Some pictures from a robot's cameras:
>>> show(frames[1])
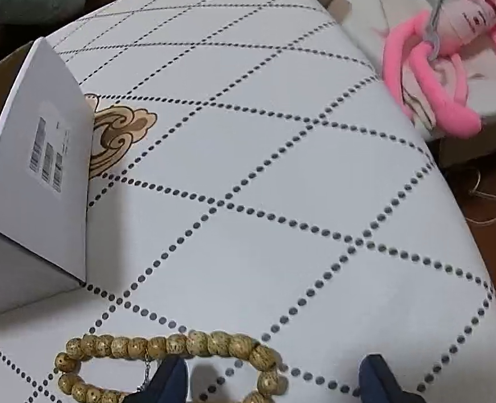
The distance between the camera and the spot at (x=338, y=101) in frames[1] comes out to 176 millimeters.
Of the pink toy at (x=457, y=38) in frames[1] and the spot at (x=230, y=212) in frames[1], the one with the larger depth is the pink toy at (x=457, y=38) in frames[1].
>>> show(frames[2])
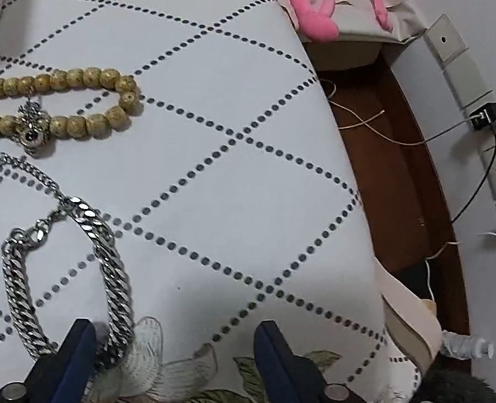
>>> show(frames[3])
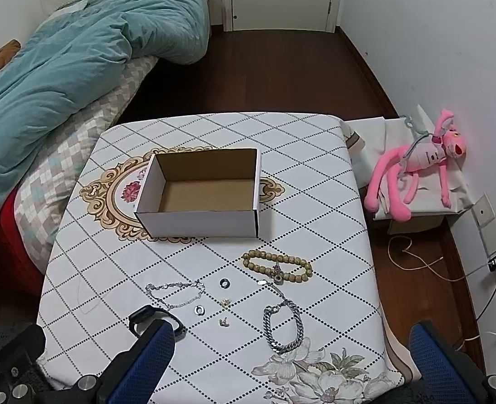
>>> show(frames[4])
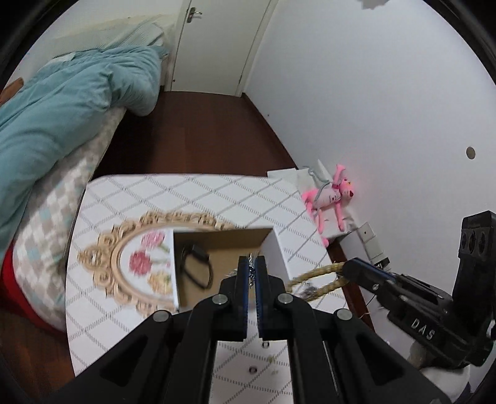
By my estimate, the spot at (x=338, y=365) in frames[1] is 113 millimeters from the camera.
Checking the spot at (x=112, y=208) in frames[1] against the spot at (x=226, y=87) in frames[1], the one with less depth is the spot at (x=112, y=208) in frames[1].
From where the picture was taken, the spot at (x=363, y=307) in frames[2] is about 138 millimeters away.
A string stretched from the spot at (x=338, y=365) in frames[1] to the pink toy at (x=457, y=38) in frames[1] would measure 633 millimeters.
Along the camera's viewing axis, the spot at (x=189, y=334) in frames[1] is 128 millimeters out.
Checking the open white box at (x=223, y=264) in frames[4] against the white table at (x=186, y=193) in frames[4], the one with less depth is the open white box.
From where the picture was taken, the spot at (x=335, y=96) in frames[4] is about 845 millimeters away.
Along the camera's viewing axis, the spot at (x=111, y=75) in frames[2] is 134 millimeters out.
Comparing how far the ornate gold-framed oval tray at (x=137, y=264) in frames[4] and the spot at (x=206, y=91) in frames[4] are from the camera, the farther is the spot at (x=206, y=91) in frames[4].
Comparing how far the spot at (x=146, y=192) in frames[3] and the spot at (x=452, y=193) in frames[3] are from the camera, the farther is the spot at (x=452, y=193) in frames[3].
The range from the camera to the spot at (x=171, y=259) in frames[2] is 125 millimeters.
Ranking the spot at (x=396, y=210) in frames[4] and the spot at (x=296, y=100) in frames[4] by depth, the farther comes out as the spot at (x=296, y=100) in frames[4].
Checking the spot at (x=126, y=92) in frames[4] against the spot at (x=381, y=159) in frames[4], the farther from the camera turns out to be the spot at (x=381, y=159) in frames[4].
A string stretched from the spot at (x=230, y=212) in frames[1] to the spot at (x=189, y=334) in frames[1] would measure 55 millimeters.
